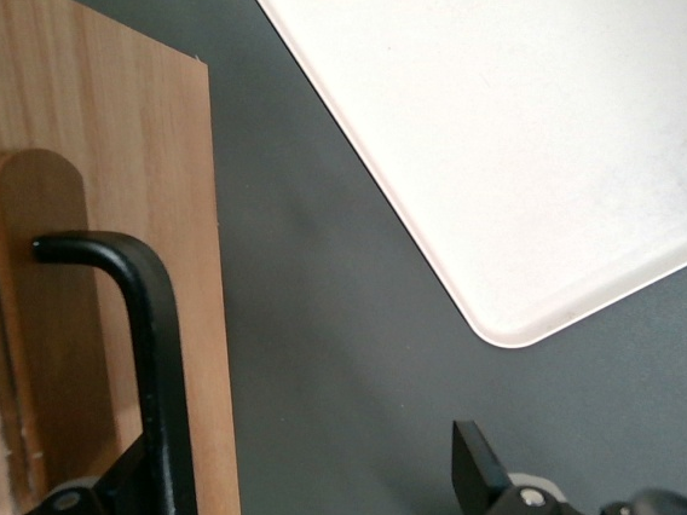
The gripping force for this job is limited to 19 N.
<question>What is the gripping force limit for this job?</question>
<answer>The gripping force limit is 19 N.</answer>
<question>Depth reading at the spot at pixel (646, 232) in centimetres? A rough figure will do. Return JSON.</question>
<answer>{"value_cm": 34}</answer>
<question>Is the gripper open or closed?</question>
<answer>The gripper looks open, with its dark jaws spread apart.</answer>
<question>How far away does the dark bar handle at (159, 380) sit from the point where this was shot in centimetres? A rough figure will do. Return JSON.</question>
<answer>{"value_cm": 11}</answer>
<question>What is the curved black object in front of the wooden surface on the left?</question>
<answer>It looks like a handle.</answer>
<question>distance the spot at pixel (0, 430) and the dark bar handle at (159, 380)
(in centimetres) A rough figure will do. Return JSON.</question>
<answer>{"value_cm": 4}</answer>
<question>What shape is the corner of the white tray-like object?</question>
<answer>Rounded</answer>
